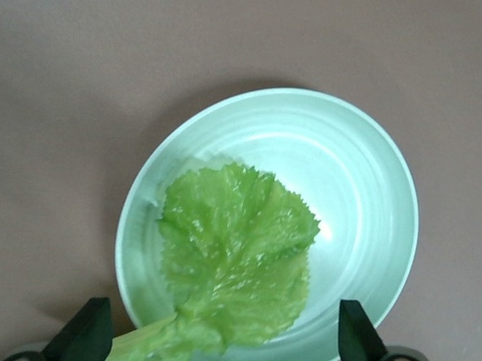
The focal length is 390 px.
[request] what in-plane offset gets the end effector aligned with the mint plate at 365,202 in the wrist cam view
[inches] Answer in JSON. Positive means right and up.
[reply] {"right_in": 3.6, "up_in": 1.3}
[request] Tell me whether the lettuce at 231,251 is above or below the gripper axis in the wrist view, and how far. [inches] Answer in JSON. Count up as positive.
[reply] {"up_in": 0.3}
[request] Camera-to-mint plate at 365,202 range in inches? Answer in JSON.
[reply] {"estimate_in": 10.6}
